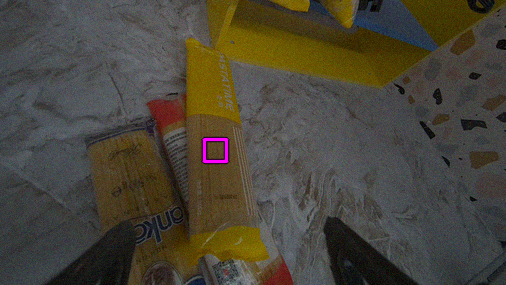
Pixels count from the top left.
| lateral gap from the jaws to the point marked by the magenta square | Left by 1.7 centimeters. |
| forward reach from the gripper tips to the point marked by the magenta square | 13.4 centimeters. |
